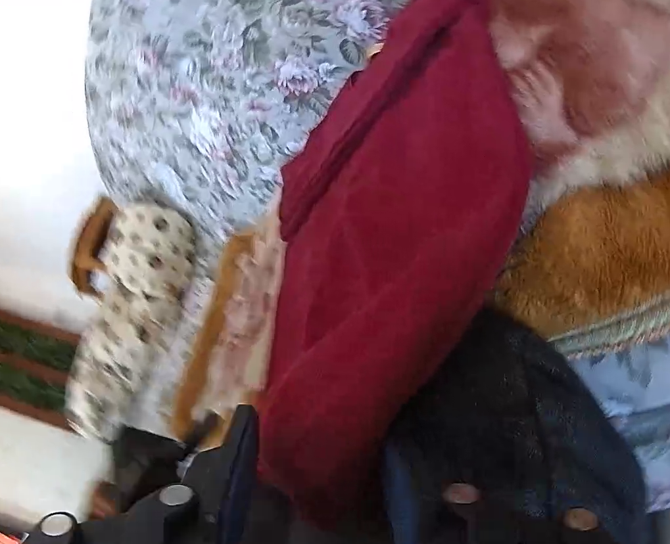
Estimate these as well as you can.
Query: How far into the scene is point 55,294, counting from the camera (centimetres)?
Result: Around 202.2 cm.
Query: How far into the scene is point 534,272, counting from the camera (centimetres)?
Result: Around 15.3 cm.
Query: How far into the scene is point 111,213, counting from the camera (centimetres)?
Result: Around 135.8 cm.
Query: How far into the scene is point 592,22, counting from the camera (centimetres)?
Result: Around 13.3 cm.
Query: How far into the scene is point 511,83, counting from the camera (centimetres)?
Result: Around 19.1 cm.
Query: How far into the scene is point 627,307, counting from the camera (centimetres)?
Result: Around 12.0 cm.
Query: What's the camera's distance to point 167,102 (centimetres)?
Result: Around 73.3 cm.
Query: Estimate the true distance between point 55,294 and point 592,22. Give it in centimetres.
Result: Around 261.1 cm.
